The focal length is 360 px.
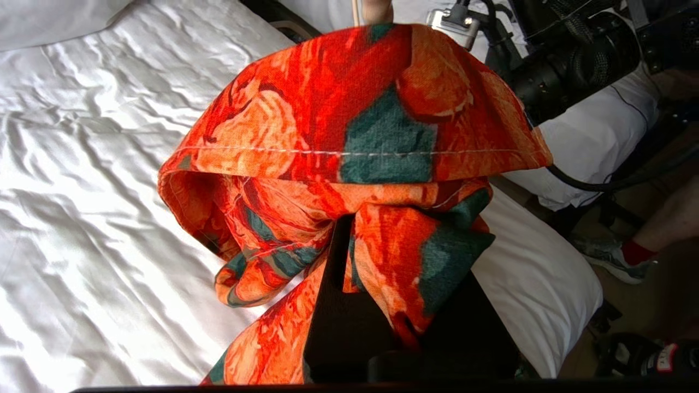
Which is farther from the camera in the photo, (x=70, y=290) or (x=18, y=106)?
(x=18, y=106)

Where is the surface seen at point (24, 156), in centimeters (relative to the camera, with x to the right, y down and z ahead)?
(-45.6, -6.3, 49.2)

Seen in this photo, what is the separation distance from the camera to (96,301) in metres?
0.401

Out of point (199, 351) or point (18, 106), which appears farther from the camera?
point (18, 106)

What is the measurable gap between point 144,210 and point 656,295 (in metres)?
1.698

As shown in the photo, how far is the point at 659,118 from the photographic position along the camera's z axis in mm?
1070

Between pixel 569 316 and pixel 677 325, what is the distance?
3.718 feet

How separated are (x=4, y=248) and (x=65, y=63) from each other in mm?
394

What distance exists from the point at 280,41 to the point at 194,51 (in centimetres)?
19.6

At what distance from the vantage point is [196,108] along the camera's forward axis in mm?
621

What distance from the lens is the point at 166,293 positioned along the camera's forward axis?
1.373 ft

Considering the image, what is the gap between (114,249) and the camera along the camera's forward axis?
44.2cm

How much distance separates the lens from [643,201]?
1.601m

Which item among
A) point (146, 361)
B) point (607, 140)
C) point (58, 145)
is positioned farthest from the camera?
point (607, 140)

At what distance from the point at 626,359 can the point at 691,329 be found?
112.8 cm

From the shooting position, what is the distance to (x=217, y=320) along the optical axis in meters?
0.410

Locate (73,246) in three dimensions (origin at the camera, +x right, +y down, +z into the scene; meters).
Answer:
(-0.343, 0.057, 0.436)

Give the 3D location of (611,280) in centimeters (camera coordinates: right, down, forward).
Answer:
(99.5, 29.9, 131.3)

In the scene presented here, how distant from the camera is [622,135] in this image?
3.194 ft

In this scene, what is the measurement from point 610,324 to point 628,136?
656 mm

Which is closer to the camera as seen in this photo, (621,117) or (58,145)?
(58,145)

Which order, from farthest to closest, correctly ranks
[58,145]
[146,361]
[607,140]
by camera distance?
1. [607,140]
2. [58,145]
3. [146,361]

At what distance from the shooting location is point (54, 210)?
1.519ft
